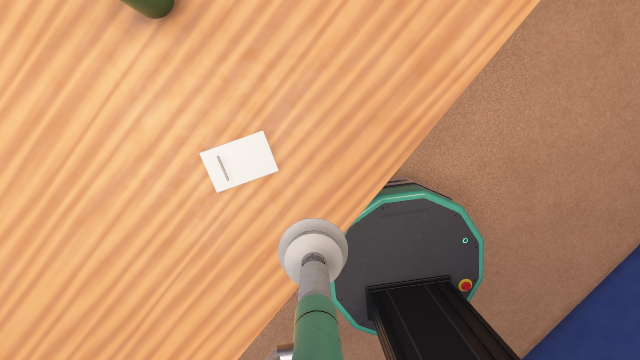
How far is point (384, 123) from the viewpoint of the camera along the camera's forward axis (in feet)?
1.21

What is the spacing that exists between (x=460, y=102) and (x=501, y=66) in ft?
0.65

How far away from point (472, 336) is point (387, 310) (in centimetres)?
22.6

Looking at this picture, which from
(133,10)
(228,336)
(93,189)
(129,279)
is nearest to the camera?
(133,10)

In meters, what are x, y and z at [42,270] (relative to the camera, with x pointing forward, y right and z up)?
(0.379, -0.364, -0.119)

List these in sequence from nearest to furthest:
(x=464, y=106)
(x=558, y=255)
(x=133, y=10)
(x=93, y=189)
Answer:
(x=133, y=10)
(x=93, y=189)
(x=464, y=106)
(x=558, y=255)

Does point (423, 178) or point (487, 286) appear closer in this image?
point (423, 178)

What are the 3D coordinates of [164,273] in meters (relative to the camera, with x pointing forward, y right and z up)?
(0.392, -0.211, -0.127)

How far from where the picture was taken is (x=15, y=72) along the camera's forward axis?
32.7cm

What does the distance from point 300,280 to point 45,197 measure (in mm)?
395

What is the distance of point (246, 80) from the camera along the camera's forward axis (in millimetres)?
346

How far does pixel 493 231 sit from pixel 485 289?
27.8 centimetres

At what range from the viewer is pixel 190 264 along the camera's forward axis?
0.39 metres

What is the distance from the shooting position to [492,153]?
3.820 feet

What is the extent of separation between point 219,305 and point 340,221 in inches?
8.21

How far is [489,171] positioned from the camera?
46.46 inches

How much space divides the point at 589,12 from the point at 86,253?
1641 millimetres

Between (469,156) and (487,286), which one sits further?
(487,286)

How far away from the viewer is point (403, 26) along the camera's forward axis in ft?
1.13

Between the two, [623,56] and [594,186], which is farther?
[594,186]

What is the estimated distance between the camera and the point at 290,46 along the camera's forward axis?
341mm

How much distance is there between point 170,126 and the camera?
35.1 centimetres

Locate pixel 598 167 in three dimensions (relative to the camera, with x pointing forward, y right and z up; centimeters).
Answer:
(121.0, 116.5, 5.2)
